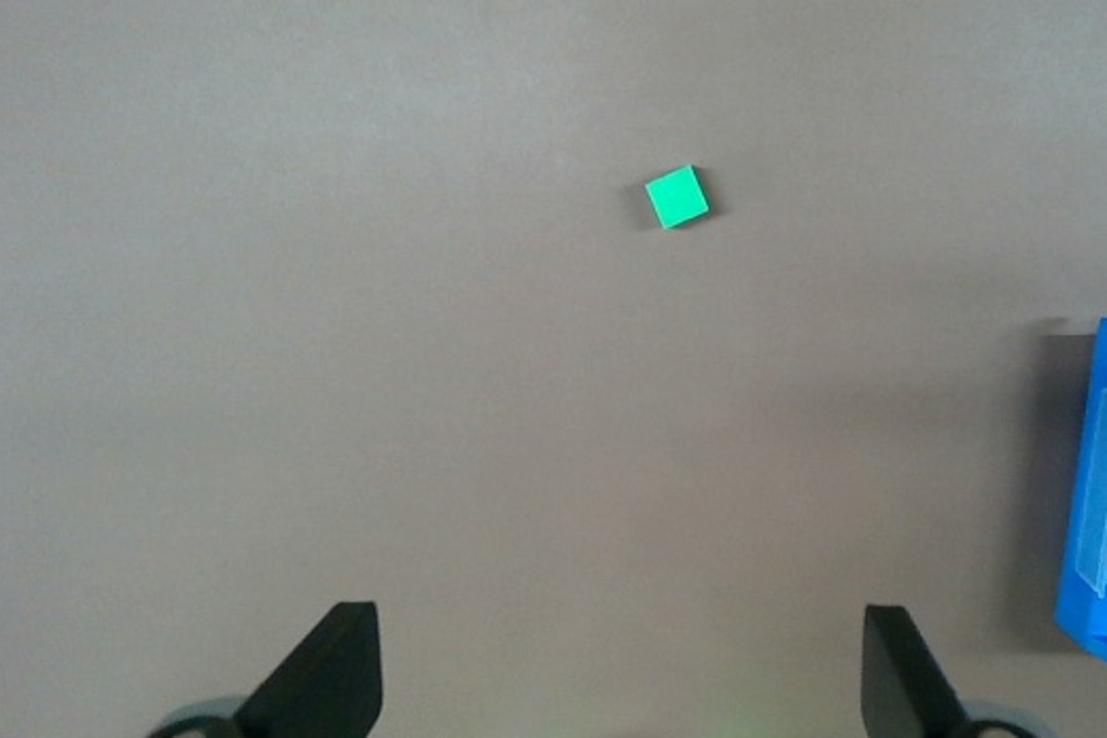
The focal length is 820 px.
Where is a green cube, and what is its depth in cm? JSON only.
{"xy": [677, 196], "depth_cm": 58.6}
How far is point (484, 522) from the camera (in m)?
0.68
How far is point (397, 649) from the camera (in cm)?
70.9
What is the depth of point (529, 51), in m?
0.60
